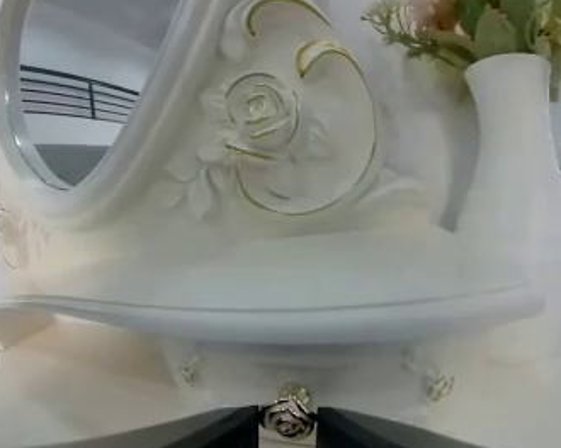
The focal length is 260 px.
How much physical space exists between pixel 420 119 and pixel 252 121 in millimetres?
128

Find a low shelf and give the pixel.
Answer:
[259, 304]

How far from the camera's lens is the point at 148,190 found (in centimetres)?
25.1

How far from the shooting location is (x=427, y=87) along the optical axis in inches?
7.10

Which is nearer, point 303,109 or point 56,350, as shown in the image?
point 303,109

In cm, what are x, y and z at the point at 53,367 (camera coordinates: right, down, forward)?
(-27.8, 15.5, 21.9)

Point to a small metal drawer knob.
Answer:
[288, 413]

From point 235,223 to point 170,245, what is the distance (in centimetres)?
8.0

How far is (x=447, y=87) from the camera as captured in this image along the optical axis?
17.4 cm

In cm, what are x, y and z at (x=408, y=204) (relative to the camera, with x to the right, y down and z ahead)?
(9.9, -1.8, 19.0)

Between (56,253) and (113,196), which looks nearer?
(113,196)

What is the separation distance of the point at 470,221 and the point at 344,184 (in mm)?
96

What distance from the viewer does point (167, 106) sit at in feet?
0.708

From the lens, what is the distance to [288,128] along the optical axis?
0.619 ft

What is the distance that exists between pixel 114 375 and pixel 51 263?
0.252 m

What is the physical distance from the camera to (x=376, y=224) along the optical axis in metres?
0.196

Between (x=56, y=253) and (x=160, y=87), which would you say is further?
(x=56, y=253)

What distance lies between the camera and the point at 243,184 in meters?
0.217

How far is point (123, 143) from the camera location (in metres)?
0.235
